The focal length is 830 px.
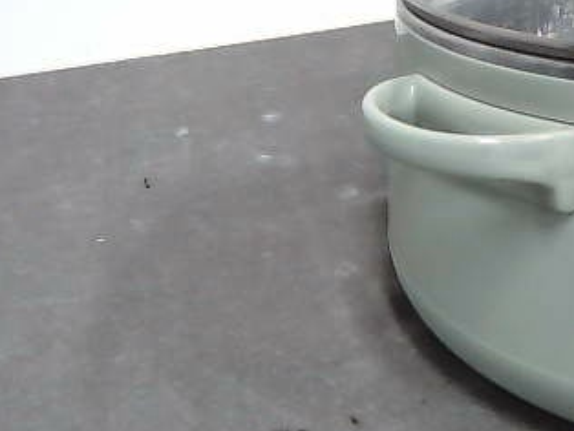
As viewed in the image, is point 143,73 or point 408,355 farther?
point 143,73

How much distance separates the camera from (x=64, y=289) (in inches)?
16.23

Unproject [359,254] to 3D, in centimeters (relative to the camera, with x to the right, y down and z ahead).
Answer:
(3.6, 2.0, 41.5)

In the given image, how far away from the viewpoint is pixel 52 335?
0.378 m

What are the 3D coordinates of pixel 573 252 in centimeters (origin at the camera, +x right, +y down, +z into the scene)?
(8.2, 1.1, 23.8)

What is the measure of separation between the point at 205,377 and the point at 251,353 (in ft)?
0.076

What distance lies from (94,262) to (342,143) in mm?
186

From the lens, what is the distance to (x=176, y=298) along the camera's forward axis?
0.396m

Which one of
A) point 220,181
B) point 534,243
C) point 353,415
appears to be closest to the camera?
point 534,243

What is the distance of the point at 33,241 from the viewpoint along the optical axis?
1.515 ft

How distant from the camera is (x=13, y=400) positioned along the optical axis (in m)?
0.338

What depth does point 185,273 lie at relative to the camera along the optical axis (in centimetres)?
41.6

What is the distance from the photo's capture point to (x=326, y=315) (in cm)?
37.1

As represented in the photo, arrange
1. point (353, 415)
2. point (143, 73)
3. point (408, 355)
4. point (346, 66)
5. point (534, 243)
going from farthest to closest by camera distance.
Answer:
point (143, 73)
point (346, 66)
point (408, 355)
point (353, 415)
point (534, 243)

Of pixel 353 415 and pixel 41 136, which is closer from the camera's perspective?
pixel 353 415

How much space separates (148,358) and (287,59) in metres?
0.403

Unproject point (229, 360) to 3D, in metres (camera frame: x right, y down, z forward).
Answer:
(-0.025, 0.062, 0.349)

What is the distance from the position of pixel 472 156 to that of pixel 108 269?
25.2 centimetres

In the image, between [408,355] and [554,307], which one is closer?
[554,307]

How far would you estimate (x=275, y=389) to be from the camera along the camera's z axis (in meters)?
0.328

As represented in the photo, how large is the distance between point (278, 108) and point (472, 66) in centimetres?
36.4

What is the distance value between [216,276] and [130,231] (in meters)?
0.076

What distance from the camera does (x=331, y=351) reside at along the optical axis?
1.138 feet
